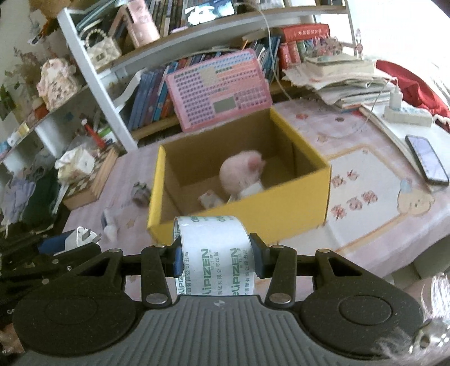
### Would the pink plush go between two walls 36 mm apart? Yes or no?
No.

### For this photo, is the yellow box or the pink toy laptop at pixel <227, 87> closer to the camera? Use a full sentence.
Of the yellow box and the pink toy laptop at pixel <227, 87>, the one in front from the camera's view is the yellow box.

### Tell me: the tape roll or the pink plush, which is nearer the camera? Use a full sentence.
Weighing the tape roll against the pink plush for camera distance, the nearer is the tape roll.

